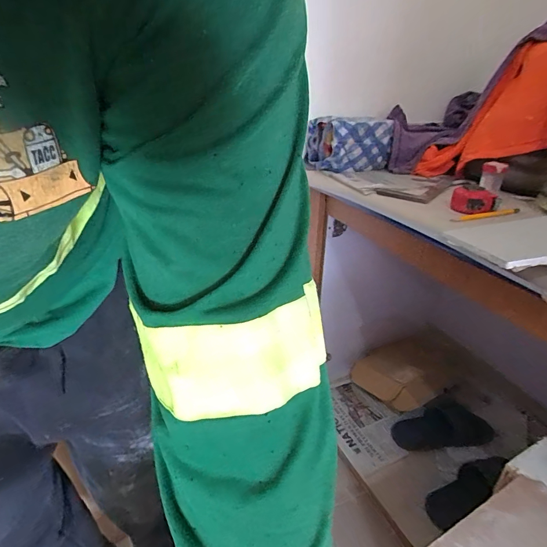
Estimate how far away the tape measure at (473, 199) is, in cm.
65.5
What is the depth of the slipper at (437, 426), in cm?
104.7
